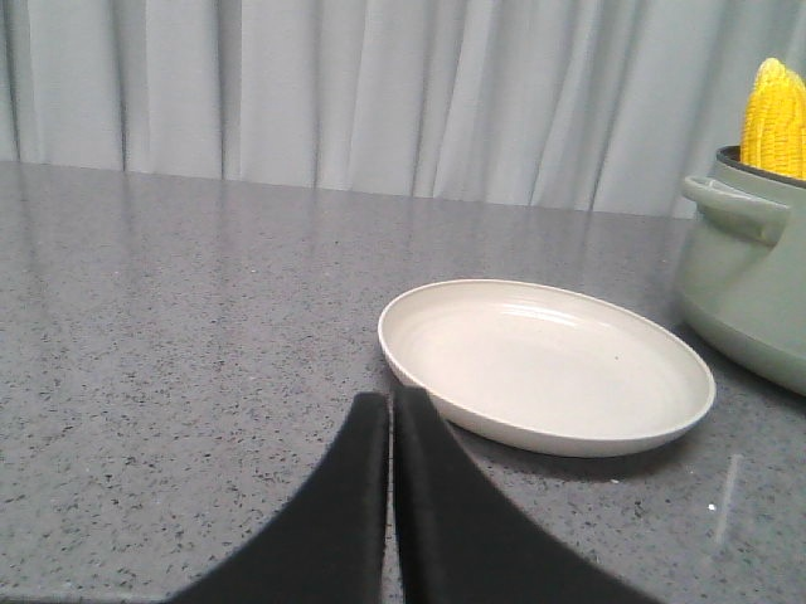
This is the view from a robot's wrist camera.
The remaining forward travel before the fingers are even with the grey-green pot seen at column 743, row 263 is 26cm.
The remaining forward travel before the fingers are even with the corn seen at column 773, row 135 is 34cm.
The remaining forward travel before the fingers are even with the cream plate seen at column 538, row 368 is 24cm.
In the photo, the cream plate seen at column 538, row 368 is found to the right of the gripper.
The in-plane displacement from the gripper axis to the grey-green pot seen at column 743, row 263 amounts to 23cm right and 7cm down.
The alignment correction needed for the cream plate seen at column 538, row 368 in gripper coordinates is 10cm right and 13cm down.
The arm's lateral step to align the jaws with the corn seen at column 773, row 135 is 27cm right.
